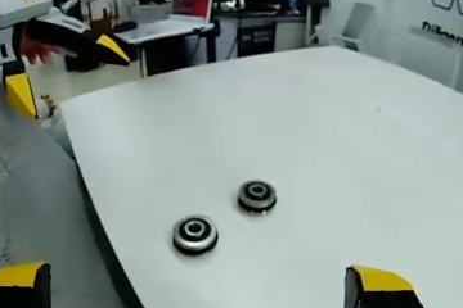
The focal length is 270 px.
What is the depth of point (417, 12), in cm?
127.2
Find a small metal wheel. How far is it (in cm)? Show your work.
Position in the image: (193, 234)
Endpoints: (175, 244), (213, 225)
Apparent size = √((213 - 175)² + (244 - 225)²) = 42 px
Actual size ≈ 4.1 cm
Depth = focal length × actual size / apparent size = 270 × 4.1 / 42 = 26.4 cm
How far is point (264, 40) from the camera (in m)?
1.984
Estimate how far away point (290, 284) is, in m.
0.207
